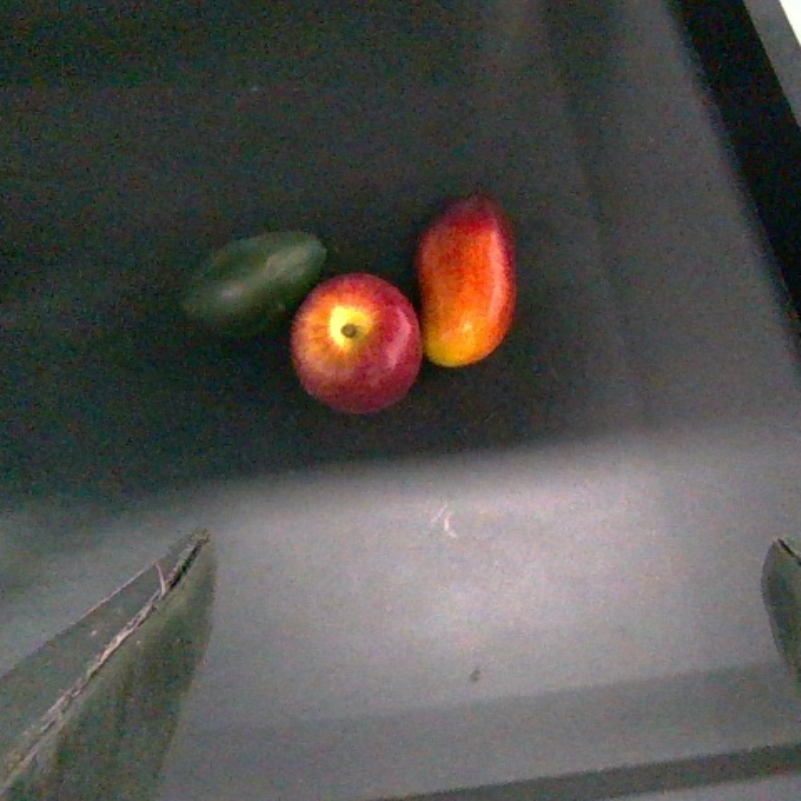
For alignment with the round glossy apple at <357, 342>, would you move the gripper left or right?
left

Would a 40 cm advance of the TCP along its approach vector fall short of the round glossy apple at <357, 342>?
No

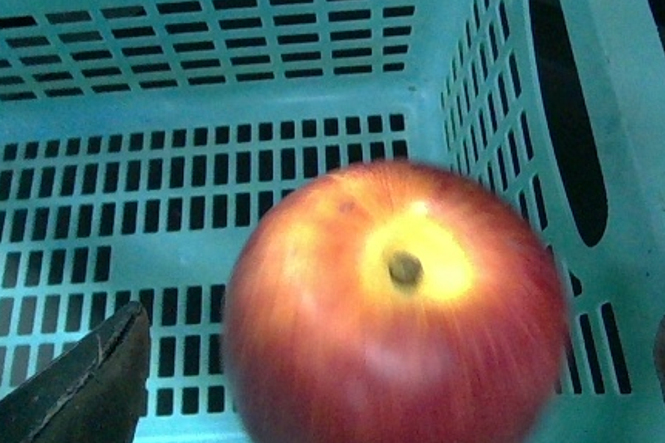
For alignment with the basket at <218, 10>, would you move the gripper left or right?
left

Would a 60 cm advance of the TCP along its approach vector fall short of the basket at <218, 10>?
No

